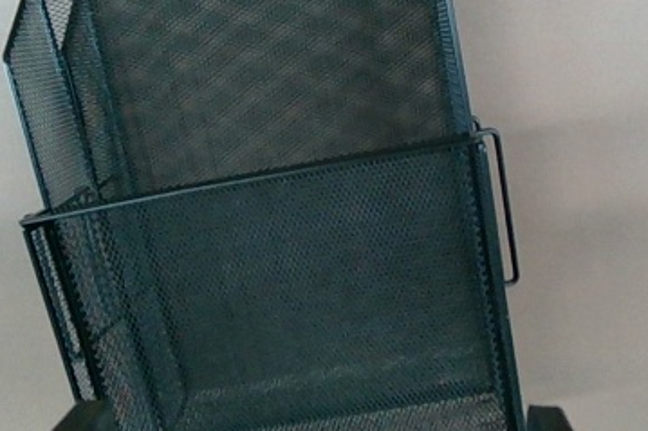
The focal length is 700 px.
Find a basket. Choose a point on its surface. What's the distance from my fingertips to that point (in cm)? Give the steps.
Where the fingertips would meet: pixel (326, 423), depth ≈ 16.4 cm
Basket: pixel (266, 229), depth ≈ 52.4 cm
Ahead = object depth - fingertip depth = 52.4 - 16.4 = 36.0 cm
Right of the fingertips ≈ -6.9 cm
Down from the fingertips ≈ -1.4 cm
Straight-line distance = √(ahead² + right² + down²) = √(36.0² + (-6.9)² + (-1.4)²) = 36.7 cm
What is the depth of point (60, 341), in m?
0.387
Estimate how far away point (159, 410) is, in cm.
49.1
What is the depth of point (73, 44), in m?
0.454
